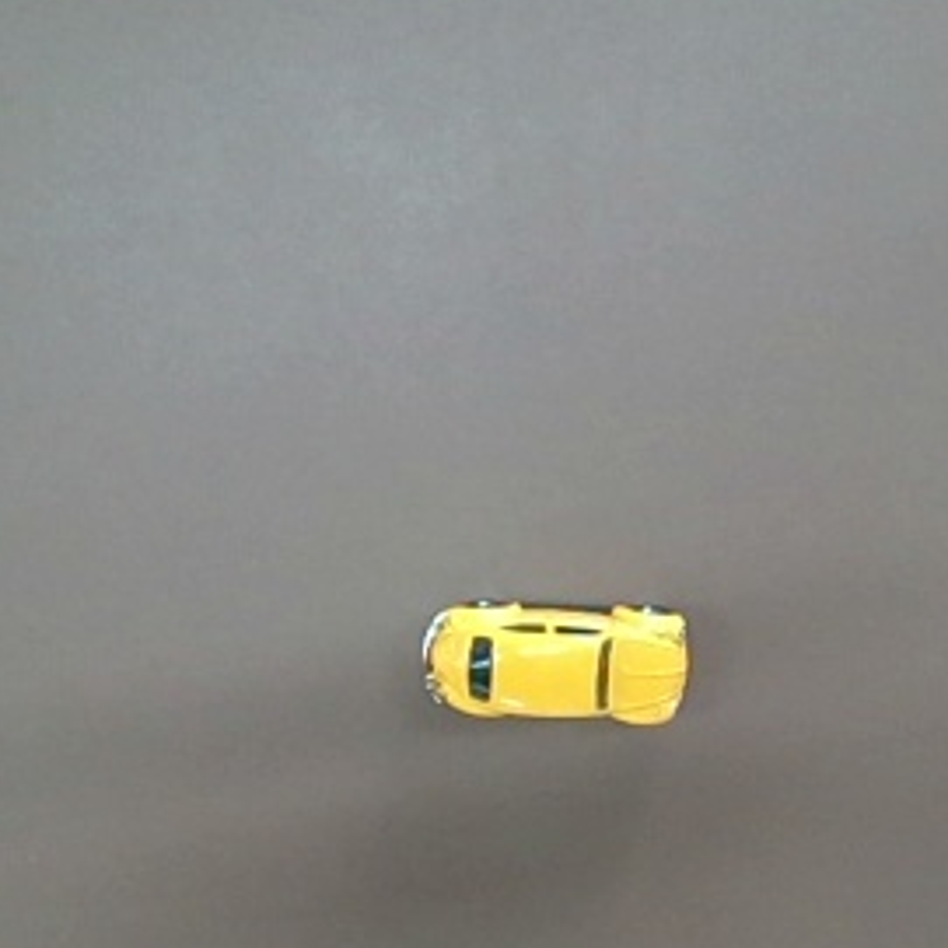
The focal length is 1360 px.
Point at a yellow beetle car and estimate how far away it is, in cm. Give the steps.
Location: (498, 659)
Edges: (424, 658), (686, 665)
Size in the image = sqrt((686 - 424)^2 + (665 - 658)^2) = 262 px
Actual size ≈ 10.8 cm
Depth = focal length * actual size / size in the image = 1360 * 10.8 / 262 = 56.1 cm
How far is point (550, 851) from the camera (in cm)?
59.8
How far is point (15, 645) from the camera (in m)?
0.58
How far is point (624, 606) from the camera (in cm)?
58.1
